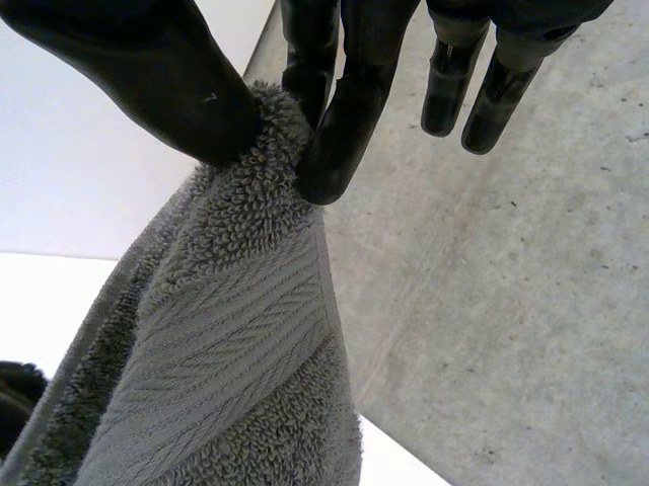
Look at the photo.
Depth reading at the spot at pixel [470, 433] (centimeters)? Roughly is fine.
60 cm

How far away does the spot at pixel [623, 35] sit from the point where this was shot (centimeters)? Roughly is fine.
56 cm

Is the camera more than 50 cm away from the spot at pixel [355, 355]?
yes

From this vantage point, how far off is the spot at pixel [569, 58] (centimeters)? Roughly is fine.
59 cm

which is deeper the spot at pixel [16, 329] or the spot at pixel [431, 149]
the spot at pixel [431, 149]

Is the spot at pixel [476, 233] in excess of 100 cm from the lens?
no

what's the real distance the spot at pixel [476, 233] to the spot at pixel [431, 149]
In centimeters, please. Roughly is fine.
16 cm

